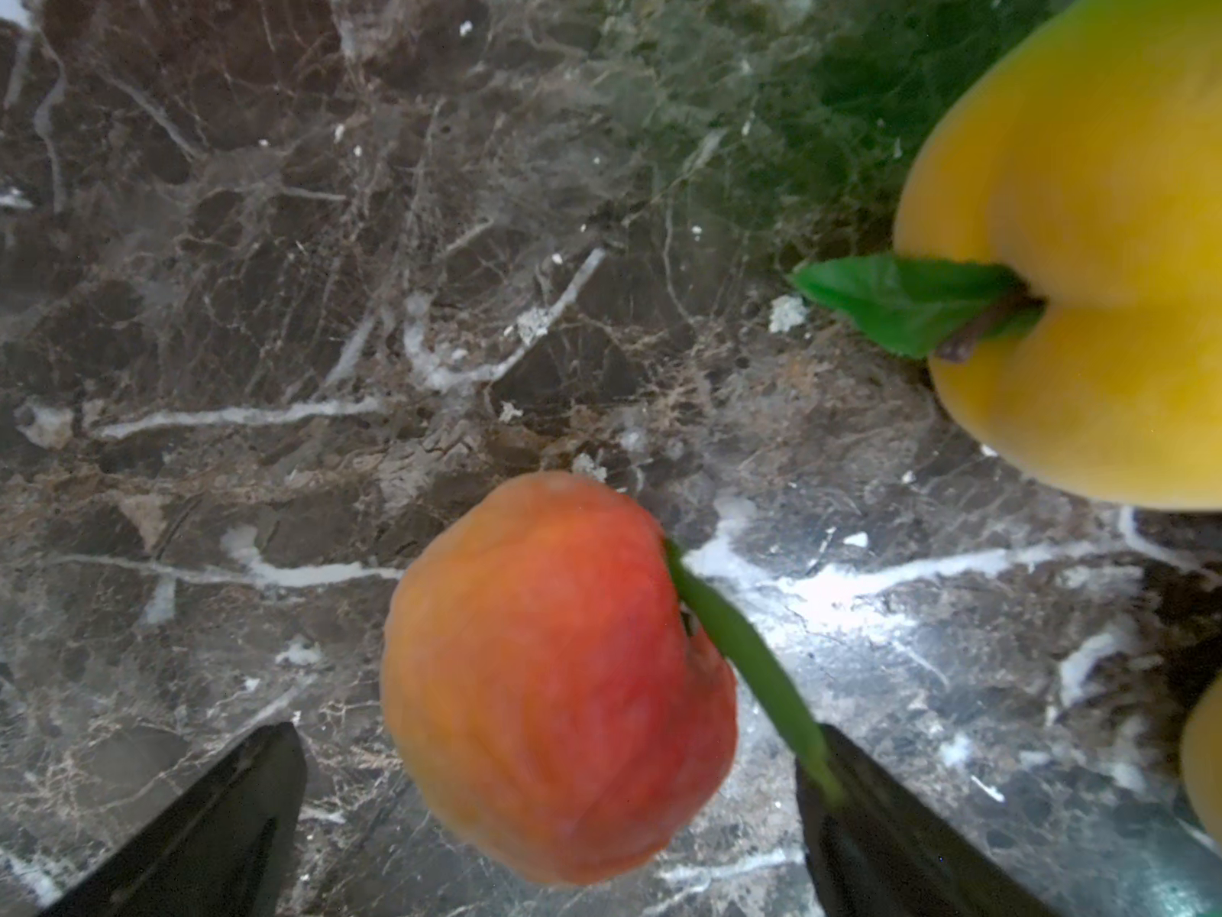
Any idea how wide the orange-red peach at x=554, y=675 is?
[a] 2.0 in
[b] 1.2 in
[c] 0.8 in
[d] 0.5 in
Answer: [a]
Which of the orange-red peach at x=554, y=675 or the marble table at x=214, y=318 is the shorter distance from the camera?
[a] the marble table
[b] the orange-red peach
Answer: [b]
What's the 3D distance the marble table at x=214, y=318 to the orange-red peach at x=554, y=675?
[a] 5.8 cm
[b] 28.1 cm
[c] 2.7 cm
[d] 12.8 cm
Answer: [d]
